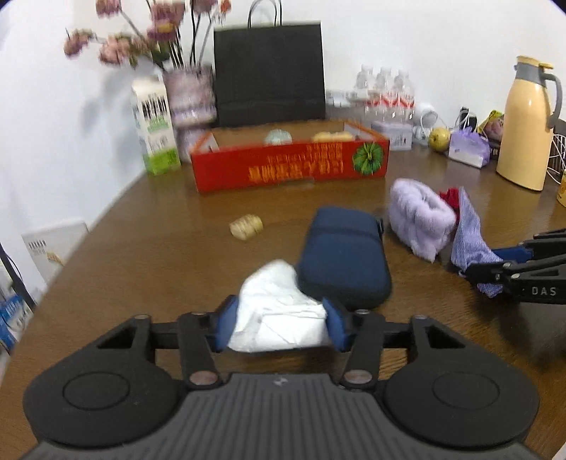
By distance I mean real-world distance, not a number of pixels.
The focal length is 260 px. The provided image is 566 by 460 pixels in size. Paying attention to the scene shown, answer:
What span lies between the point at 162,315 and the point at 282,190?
26.6cm

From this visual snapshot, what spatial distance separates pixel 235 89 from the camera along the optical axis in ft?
1.753

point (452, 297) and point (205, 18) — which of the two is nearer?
point (452, 297)

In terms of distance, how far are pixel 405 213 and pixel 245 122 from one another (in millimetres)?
462

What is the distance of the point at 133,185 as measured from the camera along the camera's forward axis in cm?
50.7

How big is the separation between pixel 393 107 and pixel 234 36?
1.551 ft

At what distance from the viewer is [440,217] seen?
21.0 centimetres

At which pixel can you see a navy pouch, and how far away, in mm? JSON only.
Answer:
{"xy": [345, 257], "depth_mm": 200}

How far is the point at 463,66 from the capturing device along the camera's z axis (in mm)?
611

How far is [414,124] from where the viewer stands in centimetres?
68.7

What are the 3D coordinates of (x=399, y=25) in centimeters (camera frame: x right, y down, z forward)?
(35.6, -63.7, 54.7)

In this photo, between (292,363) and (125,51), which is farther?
(125,51)

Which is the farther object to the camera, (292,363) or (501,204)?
(501,204)

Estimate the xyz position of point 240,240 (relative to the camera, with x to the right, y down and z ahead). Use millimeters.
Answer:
(-46, 5, 292)

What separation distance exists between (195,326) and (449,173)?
564 mm

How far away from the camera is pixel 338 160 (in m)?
0.408

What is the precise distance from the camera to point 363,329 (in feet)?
0.296

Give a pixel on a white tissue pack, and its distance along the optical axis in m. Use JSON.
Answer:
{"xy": [279, 311], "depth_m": 0.134}

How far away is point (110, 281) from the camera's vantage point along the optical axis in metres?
0.240

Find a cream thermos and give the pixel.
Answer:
[527,124]
